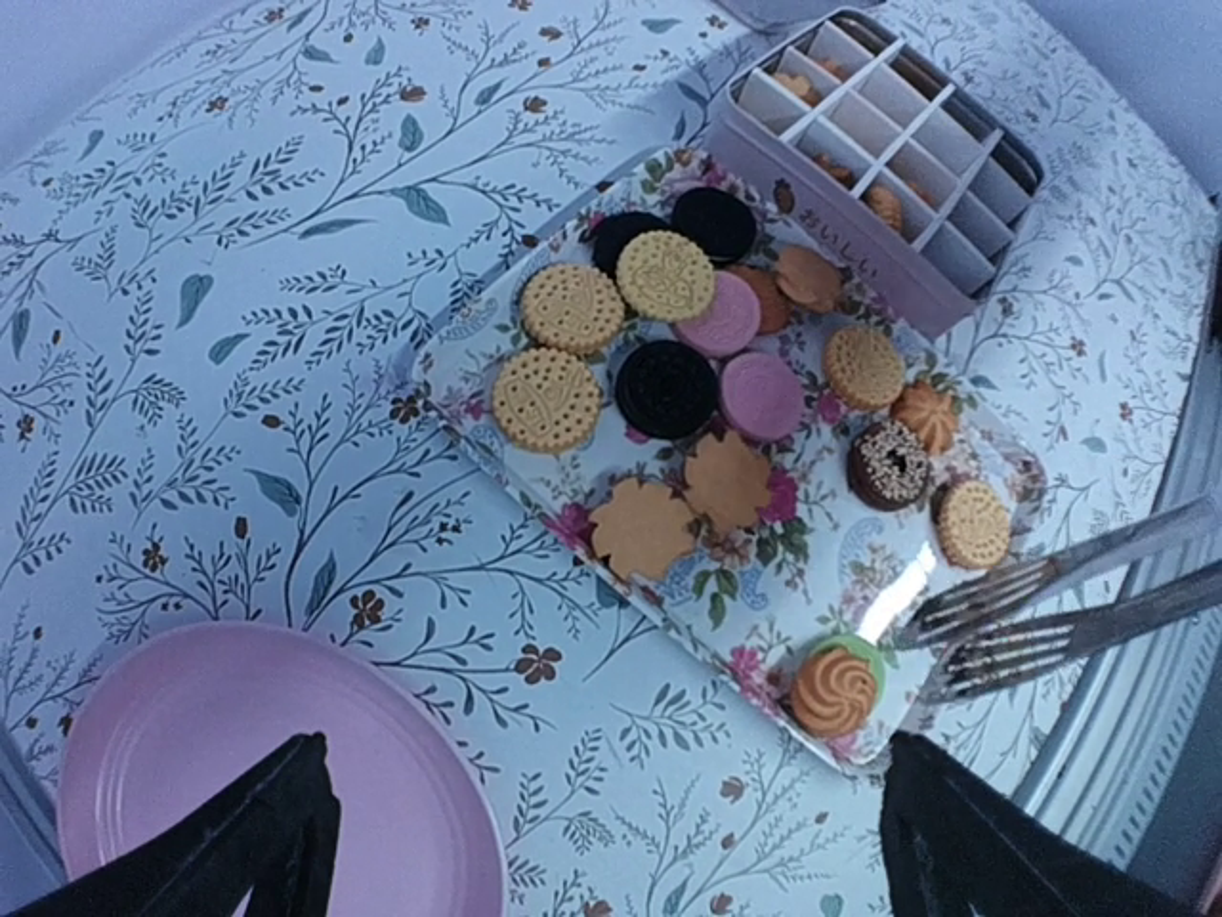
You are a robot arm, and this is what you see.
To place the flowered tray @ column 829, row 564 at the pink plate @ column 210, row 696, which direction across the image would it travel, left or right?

left

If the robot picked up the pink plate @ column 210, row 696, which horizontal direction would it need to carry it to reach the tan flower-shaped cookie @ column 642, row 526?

right

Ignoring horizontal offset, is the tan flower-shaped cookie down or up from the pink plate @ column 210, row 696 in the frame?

up

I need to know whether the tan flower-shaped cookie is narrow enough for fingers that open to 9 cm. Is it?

Yep

